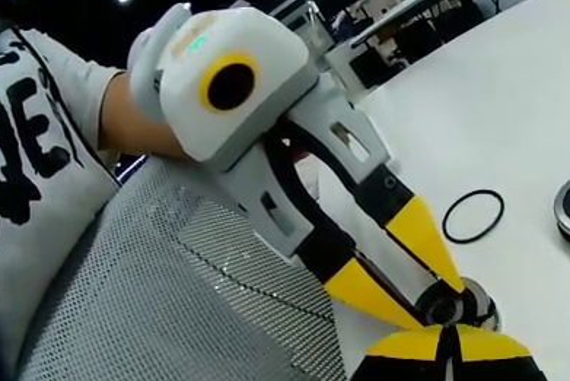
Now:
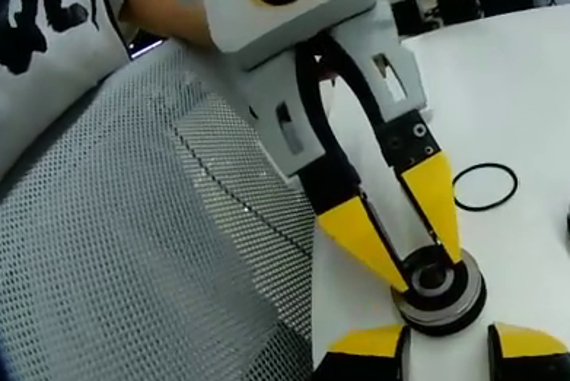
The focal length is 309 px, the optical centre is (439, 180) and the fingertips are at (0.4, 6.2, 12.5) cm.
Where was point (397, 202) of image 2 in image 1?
[399, 252]
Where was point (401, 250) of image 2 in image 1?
[411, 295]
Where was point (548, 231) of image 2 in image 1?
[543, 239]
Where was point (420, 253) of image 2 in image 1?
[429, 293]
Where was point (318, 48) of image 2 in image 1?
[284, 132]
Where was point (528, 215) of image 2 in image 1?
[520, 230]
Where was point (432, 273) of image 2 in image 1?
[443, 308]
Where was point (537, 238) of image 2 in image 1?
[533, 249]
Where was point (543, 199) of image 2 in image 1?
[530, 210]
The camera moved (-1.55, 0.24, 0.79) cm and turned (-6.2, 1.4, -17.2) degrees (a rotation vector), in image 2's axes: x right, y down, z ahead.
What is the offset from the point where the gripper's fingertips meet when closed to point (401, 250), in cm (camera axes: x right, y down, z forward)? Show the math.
Match in image 1: (411, 295)
Lens distortion: too large to triangulate
Depth ≈ 17.2 cm
Right of the camera = (x − centre x) × depth / focal length = (401 − 439) × 17.2 / 309 = -2.1 cm
Down from the camera = (y − centre y) × depth / focal length = (250 − 180) × 17.2 / 309 = 3.9 cm
Offset = (right, down, depth) − fingertips = (-2.1, 3.9, 17.2) − (0.4, 6.2, 12.5) = (-2.5, -2.3, 4.7) cm
Between the fingers? no
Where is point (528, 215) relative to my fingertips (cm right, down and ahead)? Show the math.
Match in image 1: (520, 230)
Lens distortion: small
Without the rotation = (520, 230) rotated by (6.2, -1.4, 17.2) degrees = (498, 217)
Disparity in x = 498 − 528 = -30 px
Pixels from centre = 498 − 439 = 59 px
Depth = (focal length × move right − pixels from centre × move ahead) / disparity = (309 × (-1.55) − 59 × 0.79) / (-30) = (-478.95 − 46.61) / (-30) = -525.56 / (-30) = 17.5 cm
Right of the camera ≈ 5.2 cm
Down from the camera ≈ 2.0 cm
Offset = (right, down, depth) − fingertips = (5.2, 2.0, 17.5) − (0.4, 6.2, 12.5) = (4.8, -4.2, 5.0) cm
Between the fingers? no
